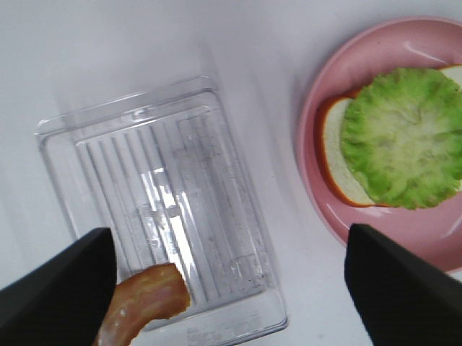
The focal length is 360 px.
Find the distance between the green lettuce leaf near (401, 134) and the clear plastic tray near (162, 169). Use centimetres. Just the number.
19.9
